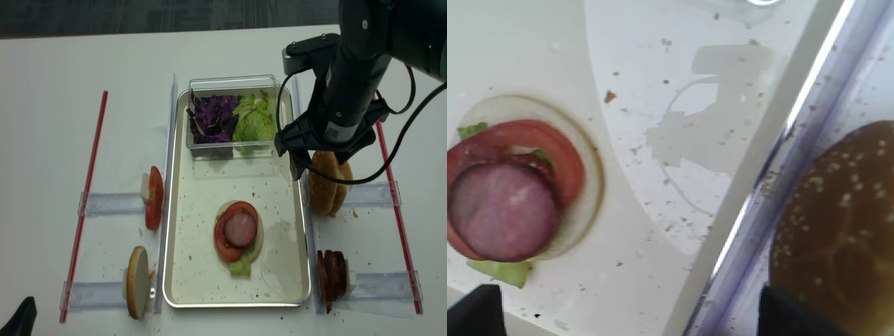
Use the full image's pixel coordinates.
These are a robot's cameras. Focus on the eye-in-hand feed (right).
Say how the jaws should travel, in their own frame, to arrive at the sesame bun seen at (851, 240).
A. right 7.2 centimeters; up 1.0 centimeters; forward 2.8 centimeters
B. left 7.2 centimeters; up 1.0 centimeters; forward 2.8 centimeters
=> A
